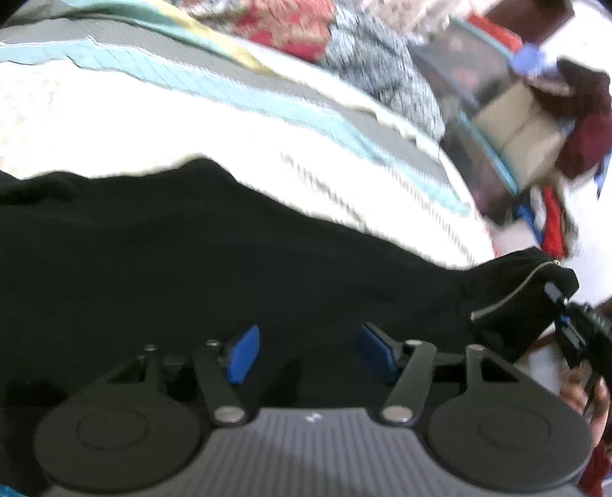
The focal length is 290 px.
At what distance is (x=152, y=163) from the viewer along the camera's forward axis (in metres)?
0.23

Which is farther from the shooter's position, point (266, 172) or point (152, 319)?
point (266, 172)

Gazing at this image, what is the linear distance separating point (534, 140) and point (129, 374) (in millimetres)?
1025

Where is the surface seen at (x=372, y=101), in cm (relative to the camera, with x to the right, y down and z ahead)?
(15.7, -42.2, 65.7)

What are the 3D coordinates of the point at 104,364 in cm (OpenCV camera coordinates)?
(-12.4, 6.2, 12.7)

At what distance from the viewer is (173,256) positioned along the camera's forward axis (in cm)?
18.8

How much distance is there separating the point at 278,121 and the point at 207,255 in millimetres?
265

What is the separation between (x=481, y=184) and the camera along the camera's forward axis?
0.81 meters

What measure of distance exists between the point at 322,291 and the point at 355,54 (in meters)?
0.70

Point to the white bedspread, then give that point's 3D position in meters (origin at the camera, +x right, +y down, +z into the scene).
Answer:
(191, 126), at (-0.141, -0.157, 0.282)

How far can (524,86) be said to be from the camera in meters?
0.62

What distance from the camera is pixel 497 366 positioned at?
7.3 cm

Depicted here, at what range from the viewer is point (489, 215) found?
2.746ft

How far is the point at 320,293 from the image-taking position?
0.804 ft

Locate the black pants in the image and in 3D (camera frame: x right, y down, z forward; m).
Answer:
(172, 268), at (-0.099, 0.005, 0.183)

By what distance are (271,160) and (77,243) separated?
23.5 cm

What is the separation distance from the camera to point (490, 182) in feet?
2.57

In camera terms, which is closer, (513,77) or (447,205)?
(447,205)

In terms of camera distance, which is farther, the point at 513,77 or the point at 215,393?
the point at 513,77
